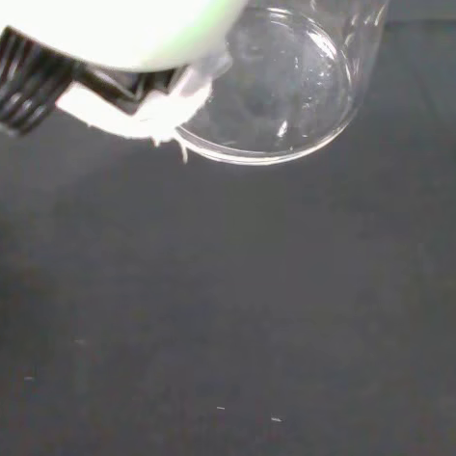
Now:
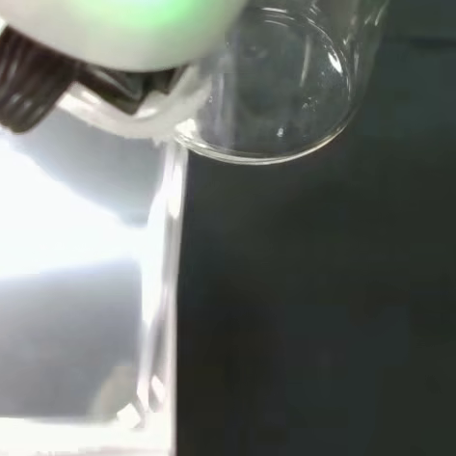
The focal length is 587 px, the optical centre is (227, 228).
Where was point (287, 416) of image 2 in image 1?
[35, 377]
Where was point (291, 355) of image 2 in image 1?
[52, 320]
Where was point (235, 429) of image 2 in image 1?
out of view
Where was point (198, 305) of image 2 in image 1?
out of view
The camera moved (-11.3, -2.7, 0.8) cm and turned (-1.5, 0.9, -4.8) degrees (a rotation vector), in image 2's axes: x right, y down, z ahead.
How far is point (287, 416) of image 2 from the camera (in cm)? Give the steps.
In image 1: (35, 377)
Lens distortion: small
Without the rotation = (35, 377) rotated by (1.5, -0.9, 4.8) degrees = (15, 345)
Shift in x = 15 - 287 = -272 px
Pixels from centre = 15 - 227 = -212 px
Depth = (focal length * move right - pixels from centre * move ahead) / shift = (587 * (-11.3) - (-212) * 0.8) / (-272) = (-6633.1 - (-169.6)) / (-272) = -6463.5 / (-272) = 23.8 cm
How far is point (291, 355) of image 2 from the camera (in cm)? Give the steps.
In image 1: (52, 320)
Lens distortion: small
Without the rotation = (52, 320) rotated by (1.5, -0.9, 4.8) degrees = (36, 289)
Shift in x = 36 - 291 = -255 px
Pixels from centre = 36 - 227 = -191 px
Depth = (focal length * move right - pixels from centre * move ahead) / shift = (587 * (-11.3) - (-191) * 0.8) / (-255) = (-6633.1 - (-152.8)) / (-255) = -6480.3 / (-255) = 25.4 cm
